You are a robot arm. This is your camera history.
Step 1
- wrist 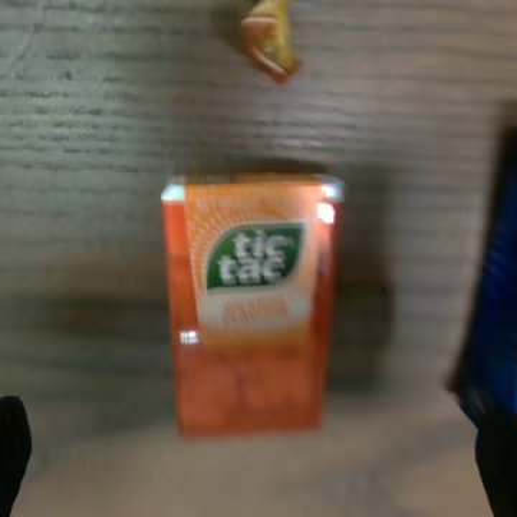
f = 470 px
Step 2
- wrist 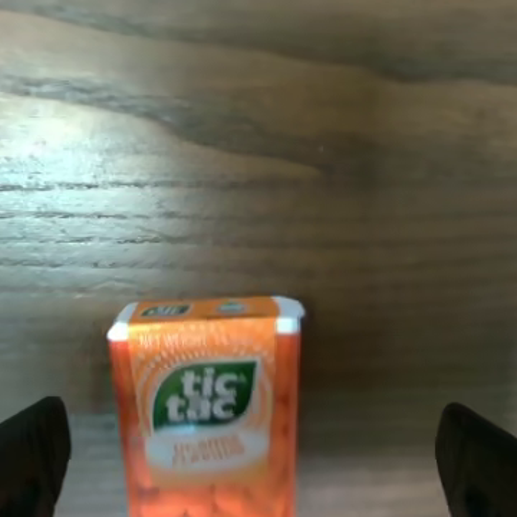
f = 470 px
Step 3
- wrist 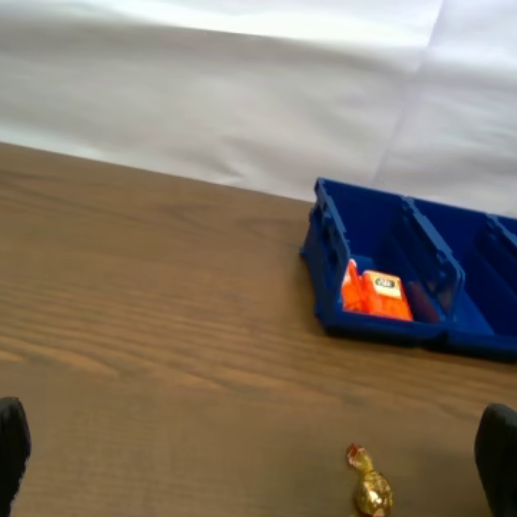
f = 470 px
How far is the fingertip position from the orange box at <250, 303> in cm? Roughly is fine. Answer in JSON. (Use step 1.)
{"answer_cm": 3}
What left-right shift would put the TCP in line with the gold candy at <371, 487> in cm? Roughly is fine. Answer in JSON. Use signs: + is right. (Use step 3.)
{"right_cm": 7}
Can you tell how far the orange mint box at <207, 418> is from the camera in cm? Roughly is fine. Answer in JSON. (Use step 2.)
{"answer_cm": 9}
